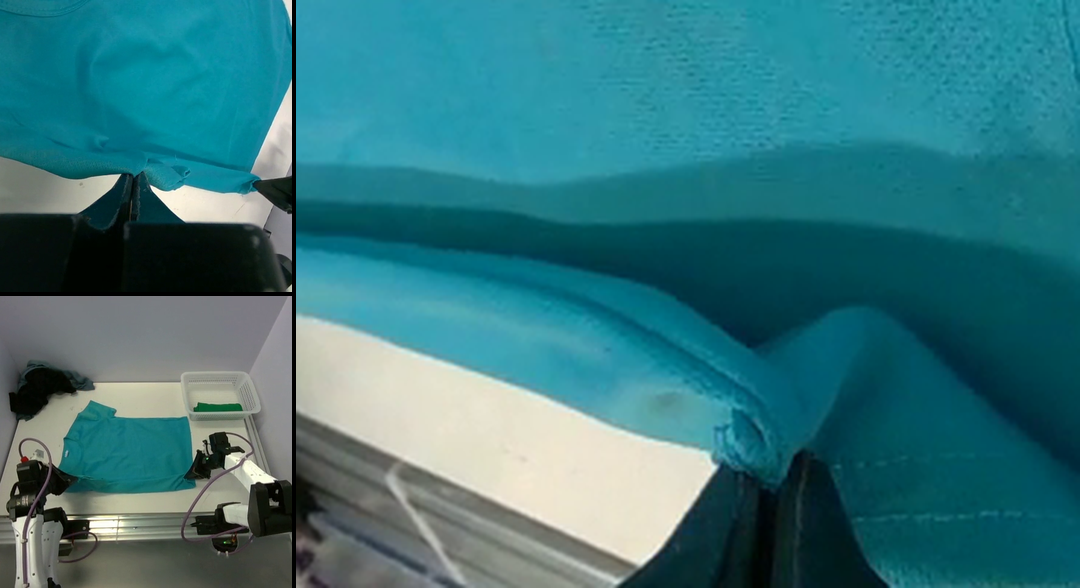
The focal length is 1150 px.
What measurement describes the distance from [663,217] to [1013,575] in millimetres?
81

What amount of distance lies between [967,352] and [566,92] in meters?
0.08

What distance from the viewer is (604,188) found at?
202 mm

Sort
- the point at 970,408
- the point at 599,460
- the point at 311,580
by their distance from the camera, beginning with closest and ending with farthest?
1. the point at 970,408
2. the point at 599,460
3. the point at 311,580

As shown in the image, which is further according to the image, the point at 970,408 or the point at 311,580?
the point at 311,580

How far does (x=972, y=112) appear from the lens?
13.8 centimetres

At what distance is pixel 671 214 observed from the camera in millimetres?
193

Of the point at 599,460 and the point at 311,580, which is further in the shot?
the point at 311,580

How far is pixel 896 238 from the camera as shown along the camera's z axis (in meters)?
0.16

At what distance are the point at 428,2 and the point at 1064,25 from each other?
0.389 feet

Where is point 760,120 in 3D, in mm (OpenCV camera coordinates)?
(11, -25, 166)

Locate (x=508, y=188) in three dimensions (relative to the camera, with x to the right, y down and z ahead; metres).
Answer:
(-0.033, -0.020, 0.223)

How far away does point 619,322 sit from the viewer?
196 mm

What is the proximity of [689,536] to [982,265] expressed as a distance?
0.06m

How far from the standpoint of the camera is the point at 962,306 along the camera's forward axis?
0.525ft

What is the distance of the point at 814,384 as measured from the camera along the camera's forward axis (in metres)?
0.16

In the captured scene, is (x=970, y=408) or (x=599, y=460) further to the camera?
(x=599, y=460)

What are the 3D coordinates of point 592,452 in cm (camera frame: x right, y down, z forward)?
(-2.3, 4.0, 29.3)

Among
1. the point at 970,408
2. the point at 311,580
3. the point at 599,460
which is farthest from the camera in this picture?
the point at 311,580

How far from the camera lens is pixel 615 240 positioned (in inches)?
8.20

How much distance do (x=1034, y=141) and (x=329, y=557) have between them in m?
0.52

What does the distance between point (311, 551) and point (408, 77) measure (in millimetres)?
427

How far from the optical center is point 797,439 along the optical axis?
14.8 cm
